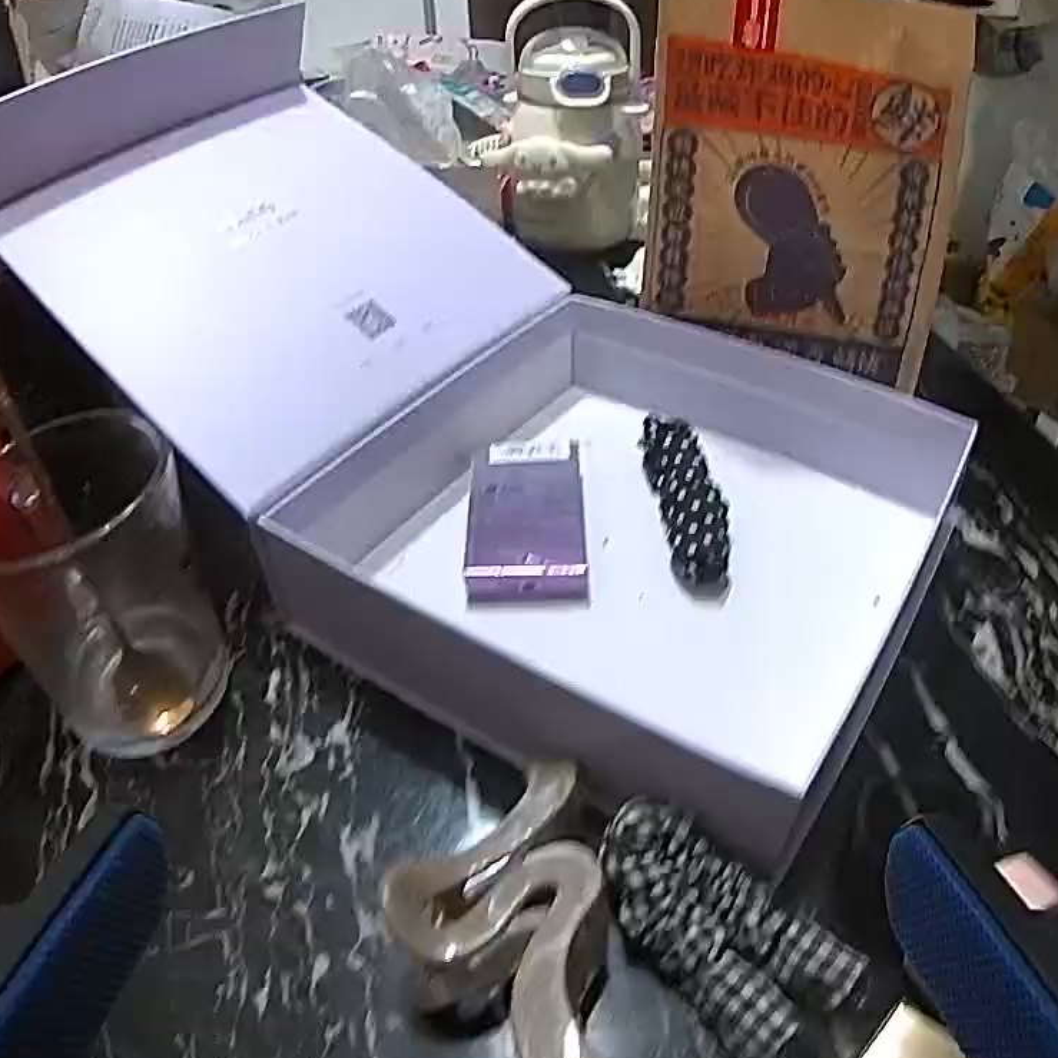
Q: If the photo were rotated 360 degrees, which side would the black polka-dot hair clip end up on, right or left?
A: right
Q: If the black polka-dot hair clip and the cream cartoon kettle swapped places, would the black polka-dot hair clip look bigger to the camera afterward?
A: no
